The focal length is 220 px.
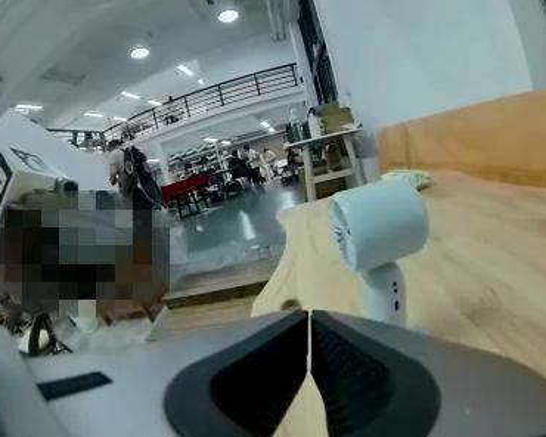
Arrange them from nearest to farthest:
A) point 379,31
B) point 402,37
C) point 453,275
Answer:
1. point 453,275
2. point 402,37
3. point 379,31

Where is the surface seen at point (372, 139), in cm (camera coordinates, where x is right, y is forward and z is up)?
(83.1, 169.4, 67.5)

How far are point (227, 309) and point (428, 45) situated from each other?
1.901 metres

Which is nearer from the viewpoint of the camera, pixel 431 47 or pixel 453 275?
pixel 453 275

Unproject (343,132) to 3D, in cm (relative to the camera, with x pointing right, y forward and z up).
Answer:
(51.9, 155.8, 65.9)

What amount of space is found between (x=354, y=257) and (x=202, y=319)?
1.548m

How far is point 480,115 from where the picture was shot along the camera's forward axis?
51.5 centimetres

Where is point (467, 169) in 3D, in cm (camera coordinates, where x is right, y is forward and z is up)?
(75.3, 66.0, 19.1)

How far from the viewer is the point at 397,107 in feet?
3.843

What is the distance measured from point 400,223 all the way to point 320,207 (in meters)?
0.685

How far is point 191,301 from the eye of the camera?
162.8 centimetres

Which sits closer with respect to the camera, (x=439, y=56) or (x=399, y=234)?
(x=399, y=234)

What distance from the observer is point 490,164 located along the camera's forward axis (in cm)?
52.9

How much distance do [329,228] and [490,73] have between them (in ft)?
2.509

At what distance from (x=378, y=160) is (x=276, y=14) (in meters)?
5.285

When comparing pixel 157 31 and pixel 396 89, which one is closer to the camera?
pixel 396 89

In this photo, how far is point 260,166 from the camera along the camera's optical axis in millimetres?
5452

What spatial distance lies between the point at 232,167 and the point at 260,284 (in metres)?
4.346

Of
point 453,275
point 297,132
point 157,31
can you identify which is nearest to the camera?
point 453,275

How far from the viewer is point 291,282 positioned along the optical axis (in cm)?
38.5

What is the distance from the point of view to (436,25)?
587mm

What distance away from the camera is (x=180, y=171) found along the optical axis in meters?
5.921

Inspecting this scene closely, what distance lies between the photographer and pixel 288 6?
3.948 meters
